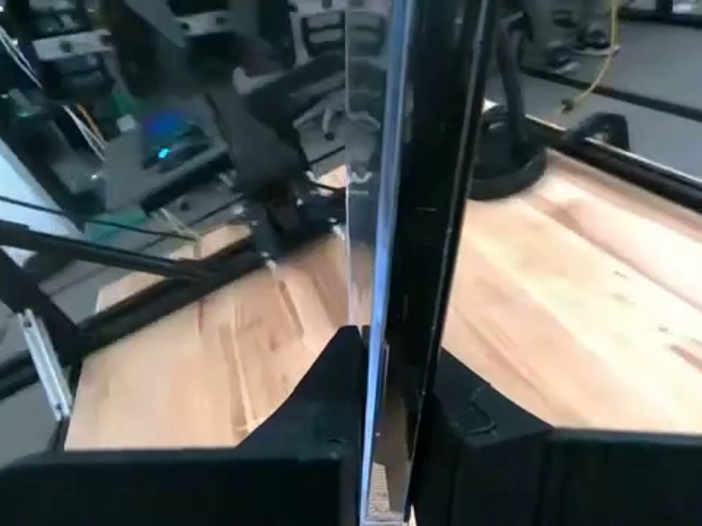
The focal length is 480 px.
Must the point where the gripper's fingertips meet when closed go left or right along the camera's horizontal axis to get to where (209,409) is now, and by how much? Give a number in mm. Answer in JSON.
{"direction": "left", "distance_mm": 160}

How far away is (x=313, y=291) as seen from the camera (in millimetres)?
607

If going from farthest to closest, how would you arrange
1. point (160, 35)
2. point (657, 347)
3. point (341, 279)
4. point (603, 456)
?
point (341, 279), point (657, 347), point (160, 35), point (603, 456)

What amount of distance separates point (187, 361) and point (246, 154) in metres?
0.276

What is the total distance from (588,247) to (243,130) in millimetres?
425

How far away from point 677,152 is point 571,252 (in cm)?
189.5

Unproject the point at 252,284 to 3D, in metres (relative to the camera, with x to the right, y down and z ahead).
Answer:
(-0.141, 0.030, 0.668)

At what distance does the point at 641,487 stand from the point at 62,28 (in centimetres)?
29.4

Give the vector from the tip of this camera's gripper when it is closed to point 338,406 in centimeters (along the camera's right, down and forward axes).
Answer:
(-0.7, 0.2, -4.3)

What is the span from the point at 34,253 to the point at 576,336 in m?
0.644

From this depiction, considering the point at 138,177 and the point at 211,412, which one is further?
the point at 138,177

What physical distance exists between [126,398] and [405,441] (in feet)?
1.912

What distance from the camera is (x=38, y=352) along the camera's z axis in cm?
60.1

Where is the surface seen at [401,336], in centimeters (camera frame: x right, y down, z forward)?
(0.7, 1.1, 7.0)

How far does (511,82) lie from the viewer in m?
0.583

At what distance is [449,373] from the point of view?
3.08 inches

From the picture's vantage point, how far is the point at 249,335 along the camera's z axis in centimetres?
58.1

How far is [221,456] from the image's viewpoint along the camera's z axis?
0.034 metres

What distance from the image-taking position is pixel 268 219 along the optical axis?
67.4 cm

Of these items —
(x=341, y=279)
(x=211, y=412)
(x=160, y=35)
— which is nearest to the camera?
(x=160, y=35)

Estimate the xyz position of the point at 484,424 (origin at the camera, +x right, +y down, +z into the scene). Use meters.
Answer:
(0.017, 0.021, 0.062)

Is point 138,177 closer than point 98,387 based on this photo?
No

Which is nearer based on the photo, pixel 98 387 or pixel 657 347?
pixel 657 347

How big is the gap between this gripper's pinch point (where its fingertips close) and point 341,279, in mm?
493

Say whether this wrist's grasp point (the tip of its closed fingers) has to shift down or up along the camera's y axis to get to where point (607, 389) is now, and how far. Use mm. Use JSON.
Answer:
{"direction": "down", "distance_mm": 80}

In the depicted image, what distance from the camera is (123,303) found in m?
0.711

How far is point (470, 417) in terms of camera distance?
0.210 feet
